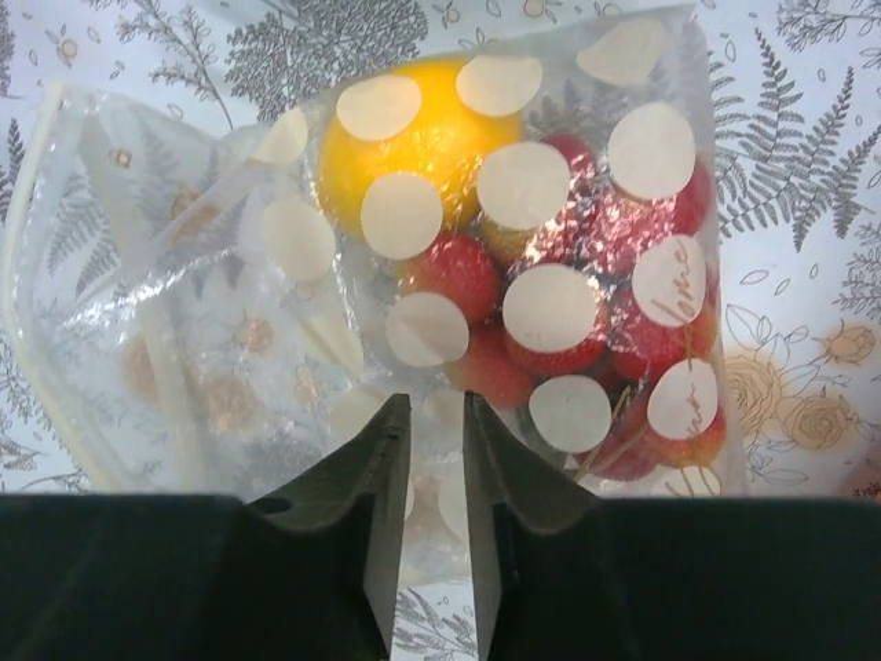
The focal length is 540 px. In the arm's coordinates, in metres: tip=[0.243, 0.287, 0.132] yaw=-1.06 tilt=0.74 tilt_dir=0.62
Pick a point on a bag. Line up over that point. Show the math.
Bag: at (487, 221)
Going straight down, the gripper lands at: (450, 372)
Gap right in the image ≈ 0.012 m
Gap up in the image ≈ 0.053 m
Image right, in the arm's axes = (cos(yaw), sin(yaw)) = (cos(-1.06), sin(-1.06)) = (0.489, -0.872)
Image up, in the arm's axes = (-sin(yaw), cos(yaw)) = (0.872, 0.489)
Move = gap right × image right + gap up × image up = 0.012 × (0.489, -0.872) + 0.053 × (0.872, 0.489) = (0.052, 0.015) m
Target = tip + move = (0.243, 0.287) + (0.052, 0.015) = (0.295, 0.302) m
Length of the move = √(0.052² + 0.015²) = 0.054 m
Already lined up (within 0.02 m)? 0.054 ≥ 0.02, so no
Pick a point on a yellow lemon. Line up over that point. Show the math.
Yellow lemon: at (445, 145)
Going straight down, the gripper lands at: (450, 372)
Gap right in the image ≈ -0.002 m
Gap up in the image ≈ 0.078 m
Image right, in the arm's axes = (cos(yaw), sin(yaw)) = (cos(-1.06), sin(-1.06)) = (0.489, -0.872)
Image up, in the arm's axes = (-sin(yaw), cos(yaw)) = (0.872, 0.489)
Move = gap right × image right + gap up × image up = -0.002 × (0.489, -0.872) + 0.078 × (0.872, 0.489) = (0.067, 0.040) m
Target = tip + move = (0.243, 0.287) + (0.067, 0.040) = (0.310, 0.327) m
Length of the move = √(0.067² + 0.040²) = 0.078 m
Already lined up (within 0.02 m)? 0.078 ≥ 0.02, so no
